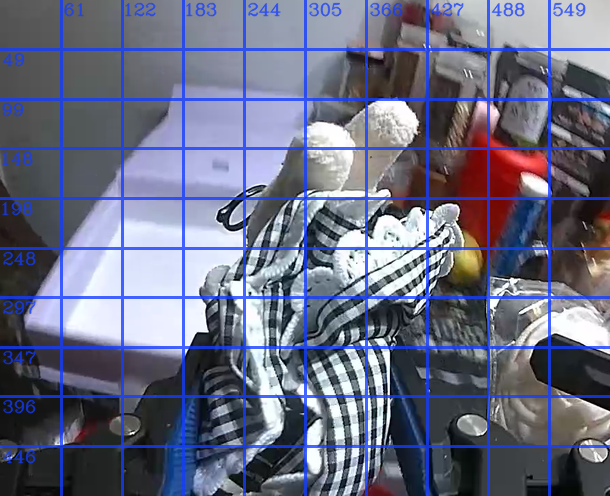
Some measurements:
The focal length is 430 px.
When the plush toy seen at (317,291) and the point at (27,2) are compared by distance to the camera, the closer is the plush toy seen at (317,291).
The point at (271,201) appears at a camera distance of 10.5 centimetres.
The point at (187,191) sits 43.2 centimetres from the camera.
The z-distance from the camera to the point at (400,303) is 9.8 centimetres.
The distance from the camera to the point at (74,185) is 76.3 centimetres.
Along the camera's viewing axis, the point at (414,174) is 46.7 centimetres out.
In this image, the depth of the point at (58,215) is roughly 80.9 centimetres.
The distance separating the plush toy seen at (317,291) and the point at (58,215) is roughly 89.9 centimetres.
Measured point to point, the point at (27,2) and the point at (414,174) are 72.4 centimetres apart.
